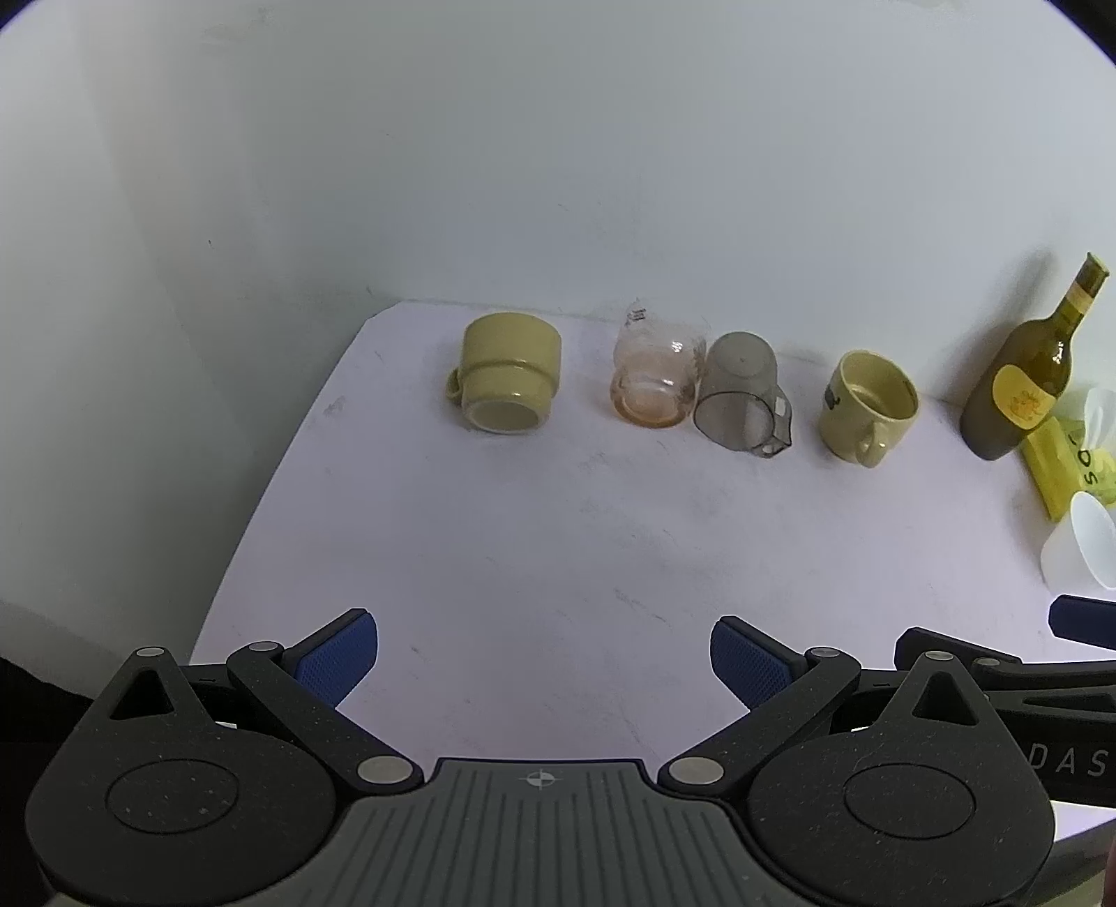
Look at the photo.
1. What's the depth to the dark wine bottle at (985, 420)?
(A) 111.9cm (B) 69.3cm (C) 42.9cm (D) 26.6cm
(C) 42.9cm
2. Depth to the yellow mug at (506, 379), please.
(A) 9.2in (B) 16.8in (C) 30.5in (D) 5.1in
(B) 16.8in
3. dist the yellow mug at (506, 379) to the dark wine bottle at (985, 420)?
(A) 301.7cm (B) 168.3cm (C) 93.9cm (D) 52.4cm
(D) 52.4cm
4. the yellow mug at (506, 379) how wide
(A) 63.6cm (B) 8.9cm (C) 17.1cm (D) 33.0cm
(B) 8.9cm
